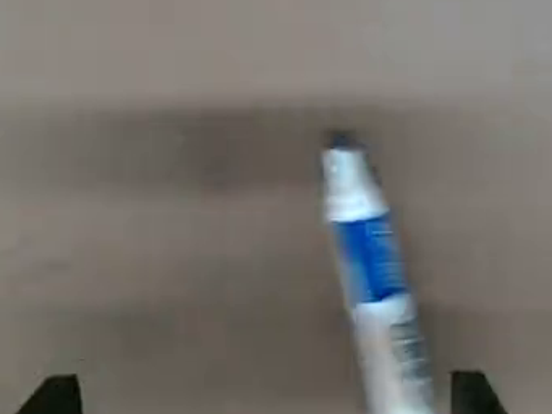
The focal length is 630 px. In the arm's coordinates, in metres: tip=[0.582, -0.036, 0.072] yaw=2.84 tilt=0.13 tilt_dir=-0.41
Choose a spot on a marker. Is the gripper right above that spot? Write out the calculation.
Marker: at (384, 324)
Where the gripper would land: (306, 290)
Gap right in the image ≈ 0.027 m
Gap up in the image ≈ -0.009 m
Image right, in the arm's axes = (cos(yaw), sin(yaw)) = (cos(2.84), sin(2.84)) = (-0.955, 0.297)
Image up, in the arm's axes = (-sin(yaw), cos(yaw)) = (-0.297, -0.955)
Move = gap right × image right + gap up × image up = 0.027 × (-0.955, 0.297) + (-0.009) × (-0.297, -0.955) = (-0.023, 0.017) m
New position = tip + move = (0.582, -0.036) + (-0.023, 0.017) = (0.559, -0.019) m
Distance to move = √((-0.023)² + 0.017²) = 0.029 m
Lined up (within 0.02 m)? 0.029 ≥ 0.02, so no
